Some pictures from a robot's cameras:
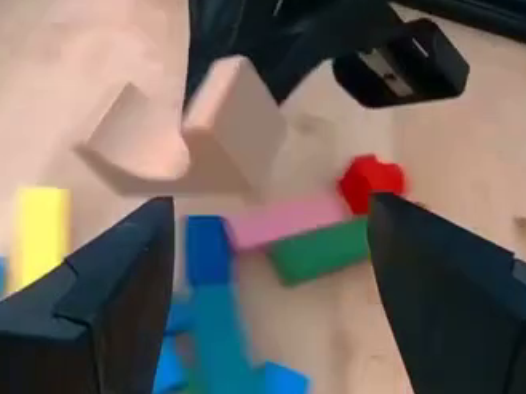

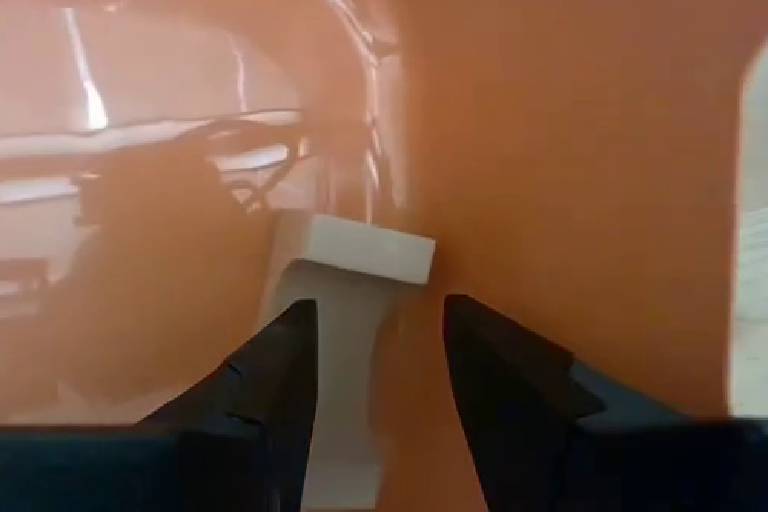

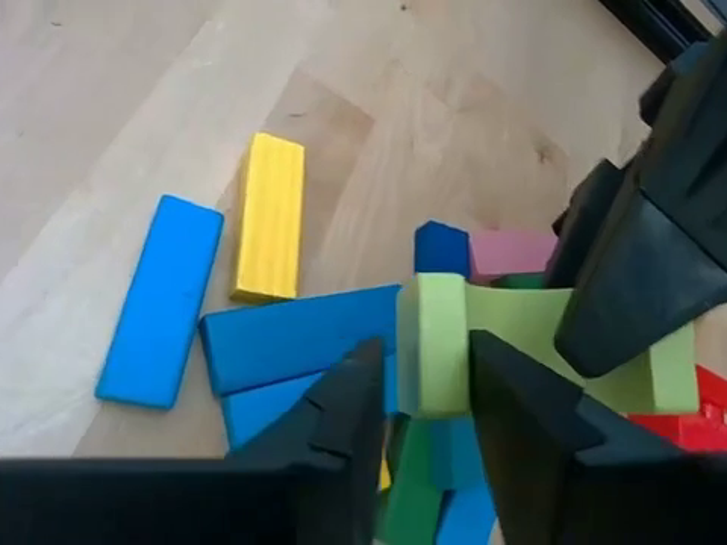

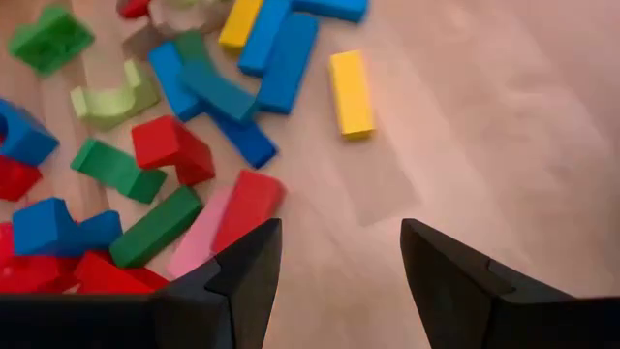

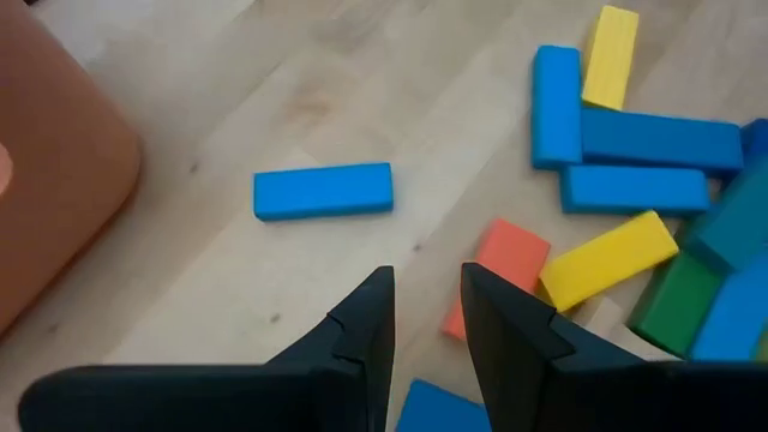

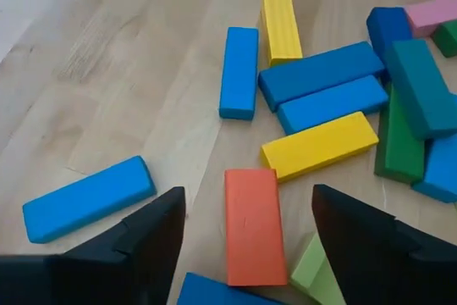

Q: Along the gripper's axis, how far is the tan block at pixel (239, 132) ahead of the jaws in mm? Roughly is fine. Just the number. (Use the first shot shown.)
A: 39
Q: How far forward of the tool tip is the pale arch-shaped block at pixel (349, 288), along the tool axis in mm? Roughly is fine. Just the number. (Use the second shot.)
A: 9
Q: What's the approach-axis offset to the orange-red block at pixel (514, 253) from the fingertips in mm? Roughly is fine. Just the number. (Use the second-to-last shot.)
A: 74
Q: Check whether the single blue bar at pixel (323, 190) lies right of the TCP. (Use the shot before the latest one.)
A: no
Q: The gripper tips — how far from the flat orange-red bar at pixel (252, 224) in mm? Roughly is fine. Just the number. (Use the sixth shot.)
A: 37
